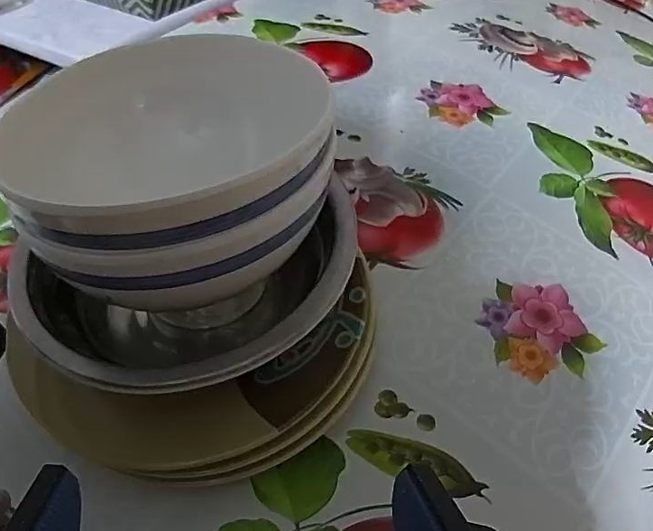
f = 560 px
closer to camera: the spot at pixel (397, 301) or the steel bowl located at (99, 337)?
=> the steel bowl located at (99, 337)
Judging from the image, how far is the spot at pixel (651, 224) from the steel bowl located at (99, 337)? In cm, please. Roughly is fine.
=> 29 cm
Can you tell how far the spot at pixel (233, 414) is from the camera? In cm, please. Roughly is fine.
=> 18 cm
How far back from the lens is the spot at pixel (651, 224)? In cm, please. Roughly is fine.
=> 28 cm
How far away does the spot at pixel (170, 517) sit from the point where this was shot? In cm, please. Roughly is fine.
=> 18 cm
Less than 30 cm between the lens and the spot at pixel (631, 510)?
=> yes
